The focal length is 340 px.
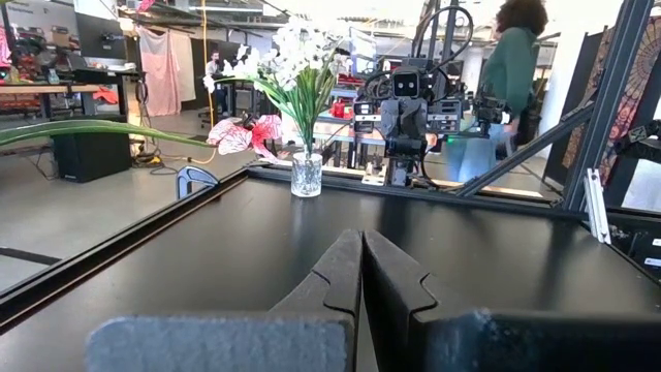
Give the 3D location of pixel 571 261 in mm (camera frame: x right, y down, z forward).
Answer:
(369, 113, 511)

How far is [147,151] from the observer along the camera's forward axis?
4.07 meters

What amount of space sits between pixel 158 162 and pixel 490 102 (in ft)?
11.60

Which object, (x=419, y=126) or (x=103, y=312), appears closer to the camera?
(x=103, y=312)

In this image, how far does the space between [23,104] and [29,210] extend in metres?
1.27

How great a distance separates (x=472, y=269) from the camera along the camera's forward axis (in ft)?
1.54

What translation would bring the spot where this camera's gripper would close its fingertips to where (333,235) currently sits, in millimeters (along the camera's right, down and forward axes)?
(-10, 56, 434)

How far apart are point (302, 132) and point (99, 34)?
3914 millimetres

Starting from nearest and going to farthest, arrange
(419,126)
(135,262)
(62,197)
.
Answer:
(135,262) < (419,126) < (62,197)

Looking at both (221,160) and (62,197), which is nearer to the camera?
(62,197)

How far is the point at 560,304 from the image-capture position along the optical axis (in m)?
0.41

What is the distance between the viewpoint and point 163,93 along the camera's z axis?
467.1 cm

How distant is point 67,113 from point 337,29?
3.74 m

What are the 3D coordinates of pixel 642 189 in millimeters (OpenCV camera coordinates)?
(2500, 7, 2667)

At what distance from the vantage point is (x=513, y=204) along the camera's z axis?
712 millimetres

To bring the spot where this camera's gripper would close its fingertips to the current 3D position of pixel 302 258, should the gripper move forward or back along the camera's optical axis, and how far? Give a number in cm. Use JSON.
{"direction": "forward", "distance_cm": 35.6}

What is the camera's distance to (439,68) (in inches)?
23.97

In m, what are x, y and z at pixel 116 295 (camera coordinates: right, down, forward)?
(-0.240, 0.117, 0.367)

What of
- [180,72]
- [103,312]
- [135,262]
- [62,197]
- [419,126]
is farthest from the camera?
[180,72]

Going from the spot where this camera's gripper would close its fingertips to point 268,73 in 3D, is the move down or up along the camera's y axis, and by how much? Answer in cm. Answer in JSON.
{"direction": "up", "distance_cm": 22.1}

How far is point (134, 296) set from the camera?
366mm

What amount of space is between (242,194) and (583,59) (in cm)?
418.4

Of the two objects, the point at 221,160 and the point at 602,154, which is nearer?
the point at 602,154

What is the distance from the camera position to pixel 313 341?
34 mm

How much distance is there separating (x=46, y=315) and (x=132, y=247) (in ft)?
0.46

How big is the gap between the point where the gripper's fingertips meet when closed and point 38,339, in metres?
0.36

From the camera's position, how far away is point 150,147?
420.5 cm
